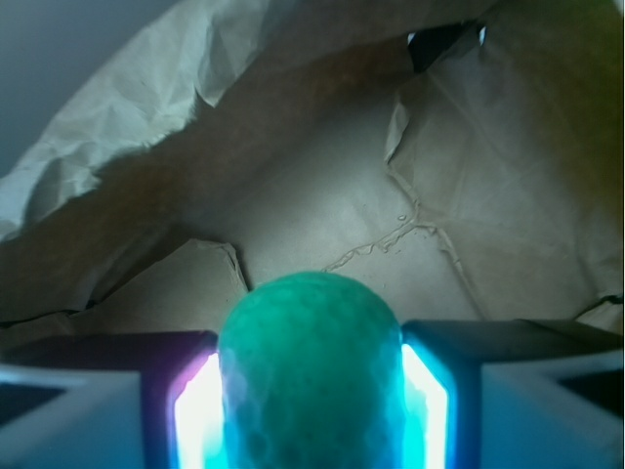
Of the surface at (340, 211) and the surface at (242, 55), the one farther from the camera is the surface at (340, 211).
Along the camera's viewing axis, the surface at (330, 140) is 19 cm out.
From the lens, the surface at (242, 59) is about 8 cm away.
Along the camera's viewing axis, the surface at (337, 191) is 19 cm out.
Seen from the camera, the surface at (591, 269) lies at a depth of 15 cm.
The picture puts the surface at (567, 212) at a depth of 16 cm.
